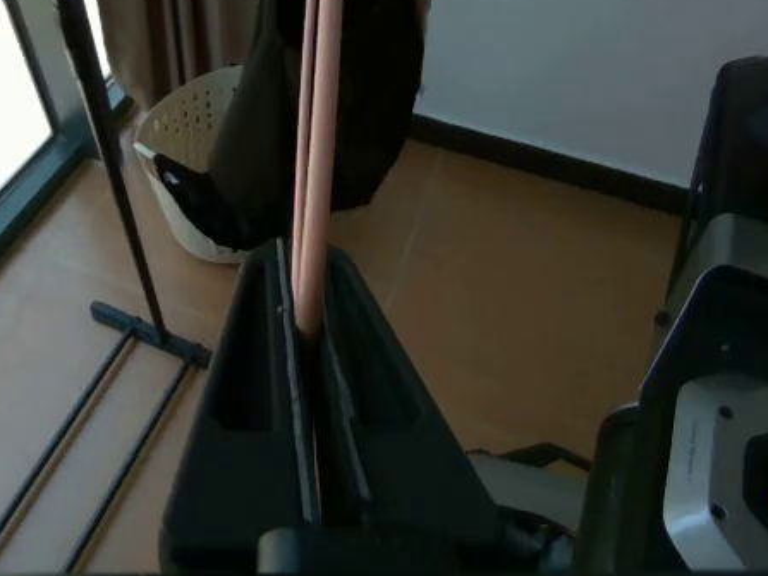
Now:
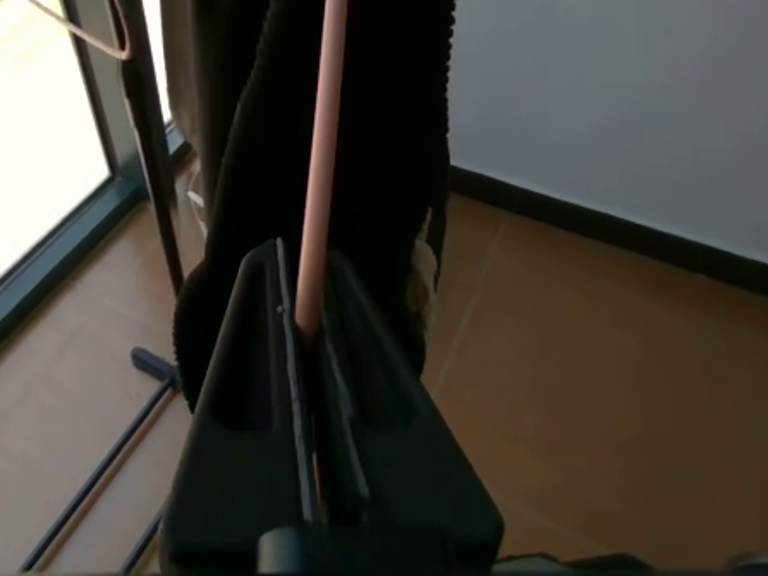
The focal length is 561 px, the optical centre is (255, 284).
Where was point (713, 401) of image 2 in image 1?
[626, 311]
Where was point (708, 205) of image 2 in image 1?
[620, 133]
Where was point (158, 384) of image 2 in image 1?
[119, 335]
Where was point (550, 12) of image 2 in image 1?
out of view
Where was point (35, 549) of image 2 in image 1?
[10, 502]
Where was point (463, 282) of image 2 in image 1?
[403, 219]
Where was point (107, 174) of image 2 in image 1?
[49, 134]
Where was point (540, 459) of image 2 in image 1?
[478, 375]
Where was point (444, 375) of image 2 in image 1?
[390, 303]
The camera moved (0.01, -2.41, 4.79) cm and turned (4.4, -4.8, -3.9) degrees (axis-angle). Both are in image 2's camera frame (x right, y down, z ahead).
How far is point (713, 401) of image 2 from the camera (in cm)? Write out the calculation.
In image 1: (626, 311)
Lens distortion: too large to triangulate
Depth by eye ≈ 117.9 cm
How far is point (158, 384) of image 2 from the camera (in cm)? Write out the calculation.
In image 1: (119, 335)
Lens distortion: small
With the camera's turn undone = (119, 335) rotated by (-4.4, 4.8, 3.9) degrees = (162, 370)
Parallax in y = 370 - 384 = -14 px
Pixels from centre = 370 - 284 = 86 px
Depth = (focal length · move down - pixels from centre · move ahead) / parallax = (561 · (-2.41) - 86 · 4.79) / (-14) = (-1352.01 - 411.94) / (-14) = -1763.95 / (-14) = 126.0 cm
